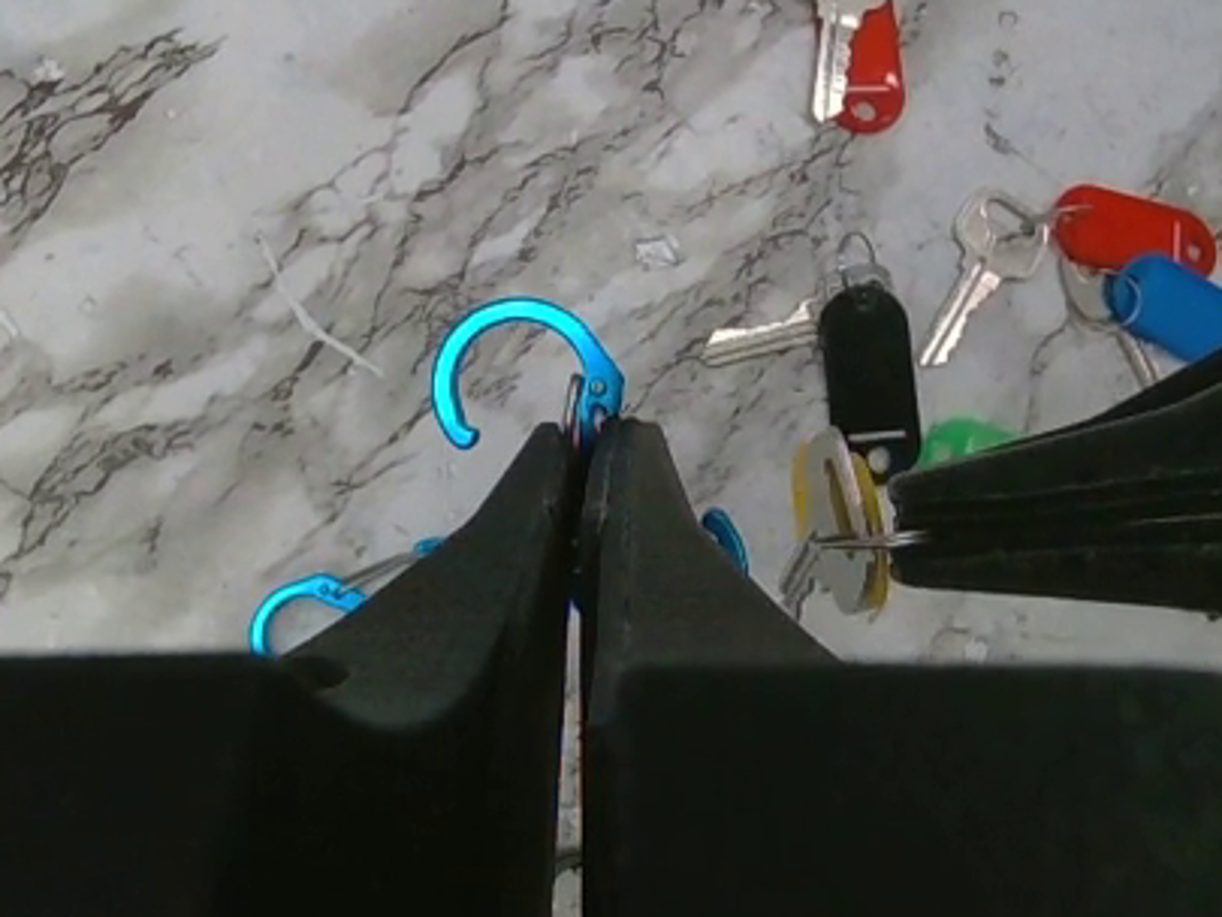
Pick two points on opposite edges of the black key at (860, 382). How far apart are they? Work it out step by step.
Physical size ≈ 2.3 cm
Endpoints: (826, 388), (916, 373)
Size in pixels = √((916 − 826)² + (388 − 373)²) = 91 px
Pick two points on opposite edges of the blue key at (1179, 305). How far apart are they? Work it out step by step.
Physical size ≈ 2.2 cm
Endpoints: (1157, 347), (1196, 276)
Size in pixels = √((1196 − 1157)² + (347 − 276)²) = 81 px
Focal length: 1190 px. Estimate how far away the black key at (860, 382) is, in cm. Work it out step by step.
Distance from the camera = focal length × physical size / size in pixels = 1190 × 2.3 / 91 = 30.1 cm
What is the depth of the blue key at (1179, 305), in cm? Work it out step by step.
Distance from the camera = focal length × physical size / size in pixels = 1190 × 2.2 / 81 = 32.3 cm
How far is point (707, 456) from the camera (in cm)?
28.1
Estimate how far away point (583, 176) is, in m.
0.29
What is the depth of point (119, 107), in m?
0.27
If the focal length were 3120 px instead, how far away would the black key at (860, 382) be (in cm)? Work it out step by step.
Distance from the camera = focal length × physical size / size in pixels = 3120 × 2.3 / 91 = 78.9 cm
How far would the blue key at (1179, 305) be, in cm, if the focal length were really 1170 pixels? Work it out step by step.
Distance from the camera = focal length × physical size / size in pixels = 1170 × 2.2 / 81 = 31.8 cm
